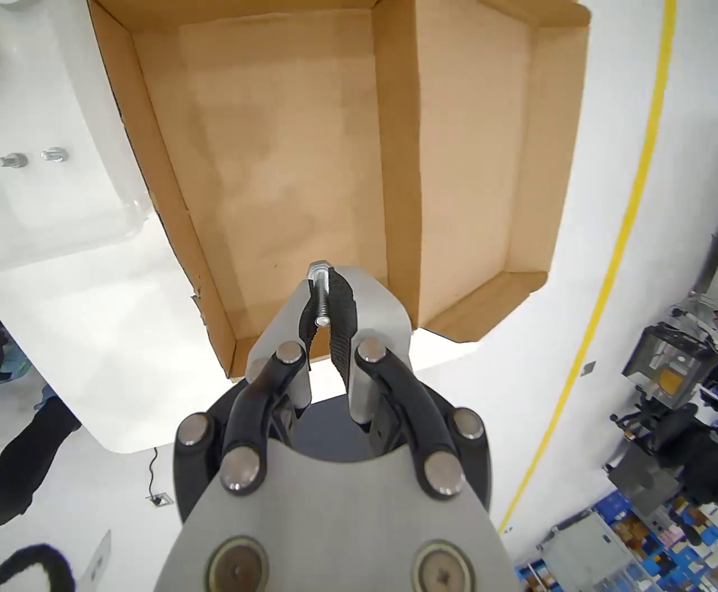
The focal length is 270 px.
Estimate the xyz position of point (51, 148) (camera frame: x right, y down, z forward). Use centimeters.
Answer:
(-25.0, -11.7, 21.2)

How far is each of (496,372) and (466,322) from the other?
165.3 centimetres

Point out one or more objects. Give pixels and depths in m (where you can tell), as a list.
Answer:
- box (263, 139): 0.249 m
- silver bolt (320, 296)

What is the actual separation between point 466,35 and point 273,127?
7.14 inches

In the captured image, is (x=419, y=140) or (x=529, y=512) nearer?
(x=419, y=140)

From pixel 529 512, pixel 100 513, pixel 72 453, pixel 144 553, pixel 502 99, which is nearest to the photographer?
pixel 502 99

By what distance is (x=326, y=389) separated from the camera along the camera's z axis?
40.5cm

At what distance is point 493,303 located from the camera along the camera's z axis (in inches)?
13.66

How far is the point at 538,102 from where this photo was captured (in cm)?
30.8

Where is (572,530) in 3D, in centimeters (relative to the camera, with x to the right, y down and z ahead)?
(364.0, 392.0, 384.6)

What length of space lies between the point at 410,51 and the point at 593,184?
1.56m

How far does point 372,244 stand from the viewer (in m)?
0.32

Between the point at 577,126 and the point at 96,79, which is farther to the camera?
the point at 577,126

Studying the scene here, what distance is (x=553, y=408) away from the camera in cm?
203.5

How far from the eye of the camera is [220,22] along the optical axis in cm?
20.6

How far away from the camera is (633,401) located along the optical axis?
95.52 inches

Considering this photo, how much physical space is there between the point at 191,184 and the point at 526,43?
0.39m

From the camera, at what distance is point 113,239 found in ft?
0.84
